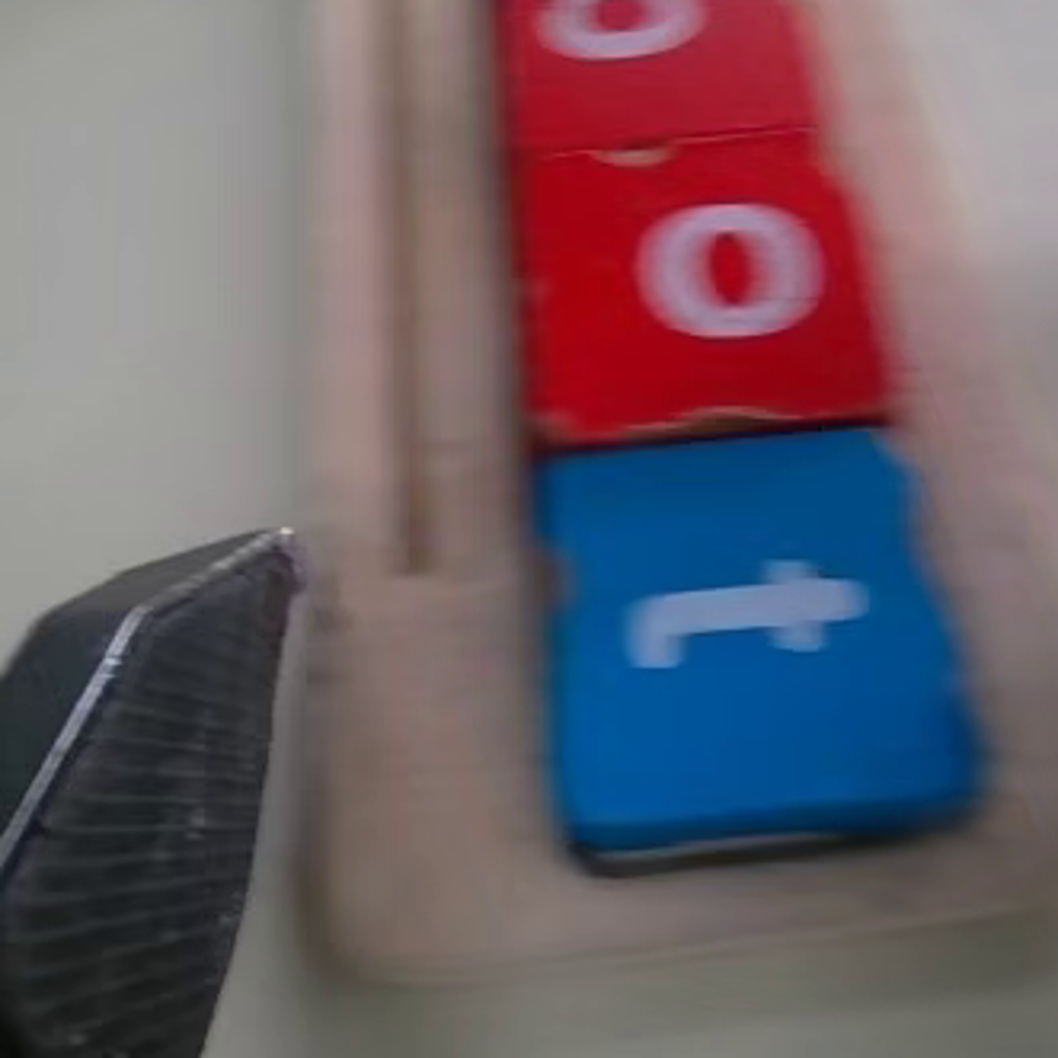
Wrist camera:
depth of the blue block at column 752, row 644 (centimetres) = 10.0
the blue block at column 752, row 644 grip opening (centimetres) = 3.1
